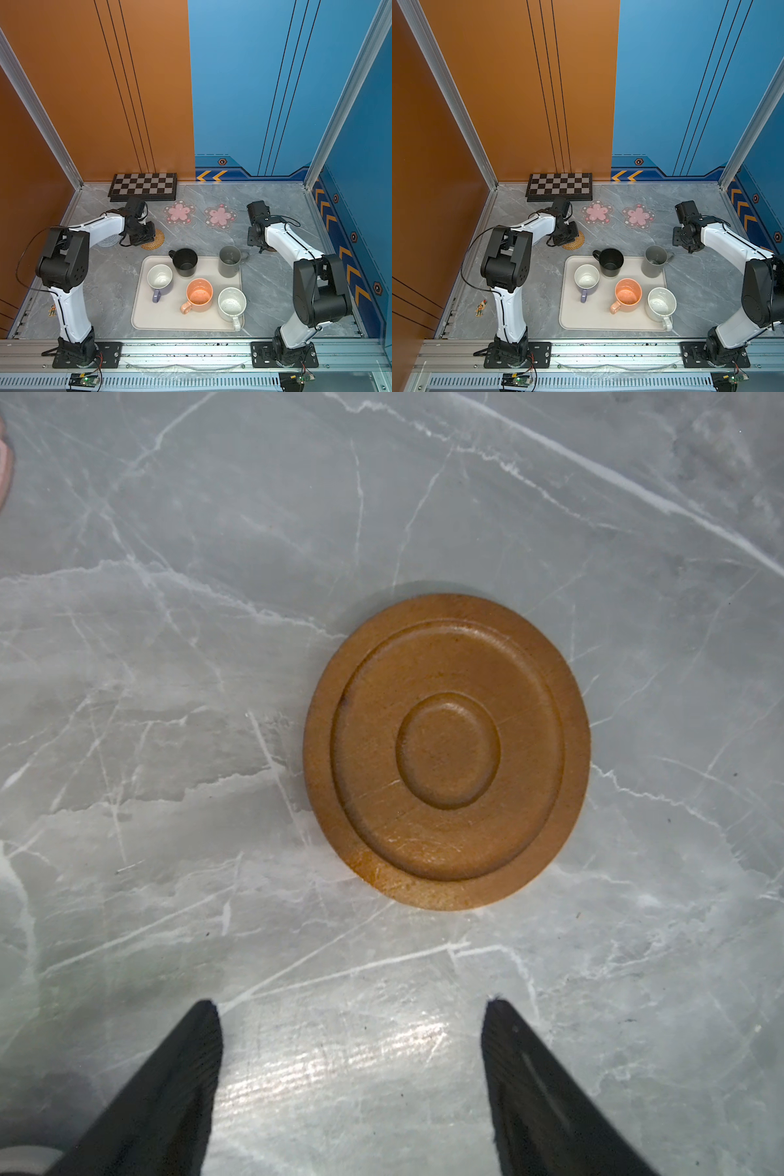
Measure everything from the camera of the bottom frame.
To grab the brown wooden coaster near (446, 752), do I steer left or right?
Right, judging by the image.
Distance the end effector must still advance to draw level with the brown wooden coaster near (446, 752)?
About 8.9 cm along the axis.
